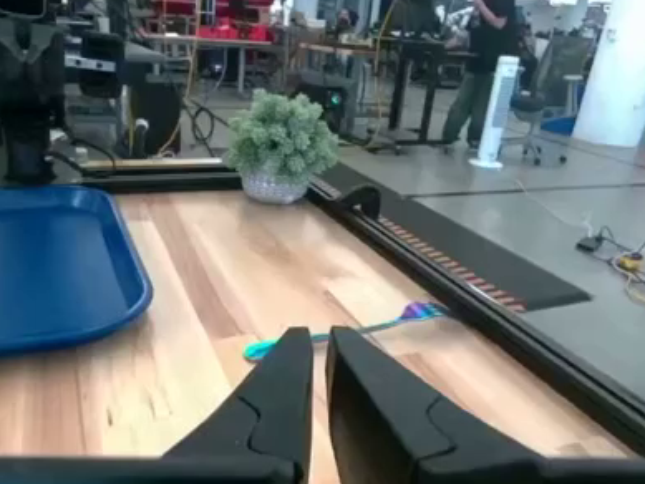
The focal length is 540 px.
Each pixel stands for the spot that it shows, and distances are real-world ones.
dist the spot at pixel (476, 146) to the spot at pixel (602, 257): 2225 millimetres
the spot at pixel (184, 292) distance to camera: 469 millimetres
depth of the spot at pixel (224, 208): 687 millimetres
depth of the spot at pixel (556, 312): 2426 millimetres
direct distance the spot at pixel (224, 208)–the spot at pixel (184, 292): 235 millimetres
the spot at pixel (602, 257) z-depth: 3117 millimetres
